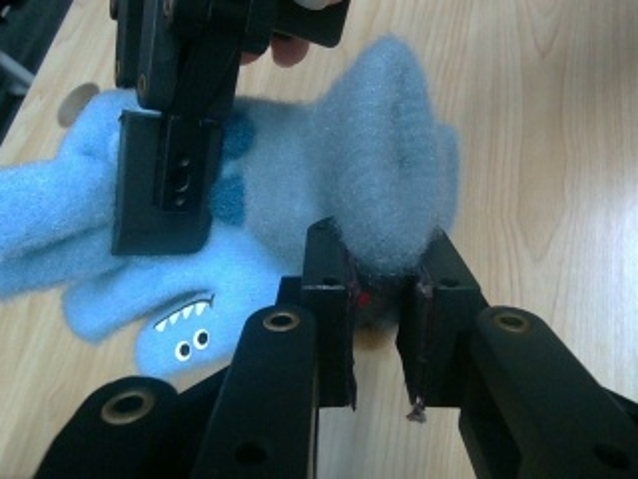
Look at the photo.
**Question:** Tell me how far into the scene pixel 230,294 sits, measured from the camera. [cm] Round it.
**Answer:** It's roughly 11 cm from the lens.

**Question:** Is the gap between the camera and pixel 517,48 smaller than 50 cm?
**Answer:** Yes.

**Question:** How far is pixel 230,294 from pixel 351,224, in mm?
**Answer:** Around 40 mm.

